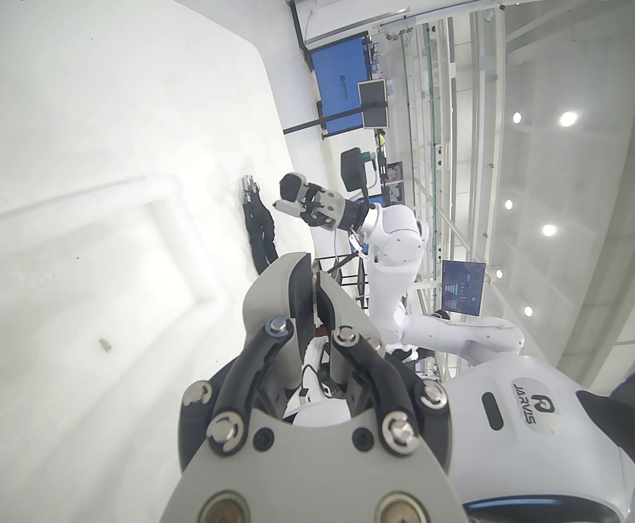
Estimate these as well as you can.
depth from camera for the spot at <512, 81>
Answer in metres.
3.370 m

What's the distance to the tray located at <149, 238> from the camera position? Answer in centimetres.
23.7 cm

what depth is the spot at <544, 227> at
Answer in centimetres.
342.4 cm

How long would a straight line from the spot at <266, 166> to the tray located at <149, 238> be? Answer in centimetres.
38.3 cm

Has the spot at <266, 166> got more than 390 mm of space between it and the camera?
yes

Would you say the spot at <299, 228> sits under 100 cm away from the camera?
yes

